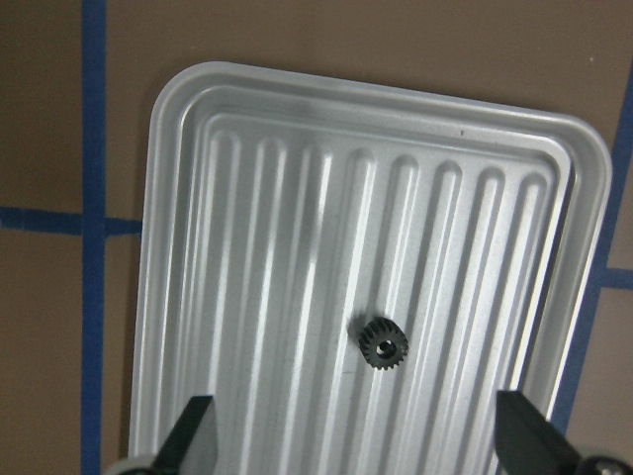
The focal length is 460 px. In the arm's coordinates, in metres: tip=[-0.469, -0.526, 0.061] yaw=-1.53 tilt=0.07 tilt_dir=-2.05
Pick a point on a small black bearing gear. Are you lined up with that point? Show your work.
Small black bearing gear: pixel (383, 343)
Where the gripper would land: (335, 339)
Offset right in the picture ≈ 0.021 m
Offset up in the picture ≈ 0.000 m
Picture right, in the arm's axes = (cos(yaw), sin(yaw)) = (cos(-1.53), sin(-1.53)) = (0.041, -0.999)
Picture up, in the arm's axes = (-sin(yaw), cos(yaw)) = (0.999, 0.041)
Move = offset right · picture right + offset up · picture up = 0.021 · (0.041, -0.999) + 0.000 · (0.999, 0.041) = (0.001, -0.021) m
Goal = tip + move = (-0.469, -0.526) + (0.001, -0.021) = (-0.468, -0.547) m
Distance to move = √(0.001² + (-0.021)²) = 0.021 m
Lined up (within 0.02 m)? 0.021 ≥ 0.02, so no
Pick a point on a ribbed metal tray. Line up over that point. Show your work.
Ribbed metal tray: pixel (317, 205)
Where the gripper would land: (335, 339)
Offset right in the picture ≈ -0.007 m
Offset up in the picture ≈ 0.065 m
Picture right, in the arm's axes = (cos(yaw), sin(yaw)) = (cos(-1.53), sin(-1.53)) = (0.041, -0.999)
Picture up, in the arm's axes = (-sin(yaw), cos(yaw)) = (0.999, 0.041)
Move = offset right · picture right + offset up · picture up = -0.007 · (0.041, -0.999) + 0.065 · (0.999, 0.041) = (0.065, 0.010) m
Goal = tip + move = (-0.469, -0.526) + (0.065, 0.010) = (-0.404, -0.516) m
Distance to move = √(0.065² + 0.010²) = 0.066 m
Lined up already (within 0.02 m)? 0.066 ≥ 0.02, so no
